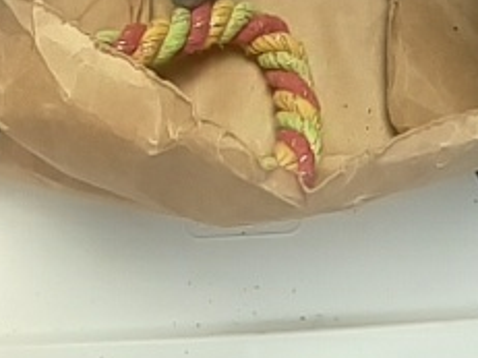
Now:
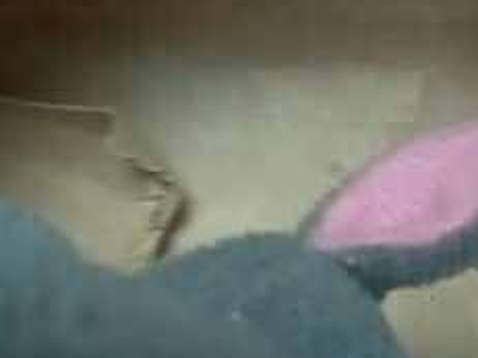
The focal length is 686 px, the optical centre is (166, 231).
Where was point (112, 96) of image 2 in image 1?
out of view
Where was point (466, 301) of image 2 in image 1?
out of view
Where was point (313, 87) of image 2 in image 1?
out of view
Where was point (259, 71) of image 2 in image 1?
out of view
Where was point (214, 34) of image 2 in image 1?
out of view
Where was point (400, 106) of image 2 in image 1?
out of view
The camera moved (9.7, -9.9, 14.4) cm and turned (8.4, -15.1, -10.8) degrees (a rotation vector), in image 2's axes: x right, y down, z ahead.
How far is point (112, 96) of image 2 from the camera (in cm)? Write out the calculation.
Same point in image 1: out of view, so can't triangulate
Estimated depth ≈ 15.5 cm
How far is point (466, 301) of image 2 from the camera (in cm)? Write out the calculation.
Same point in image 1: out of view, so can't triangulate
Estimated depth ≈ 13.5 cm
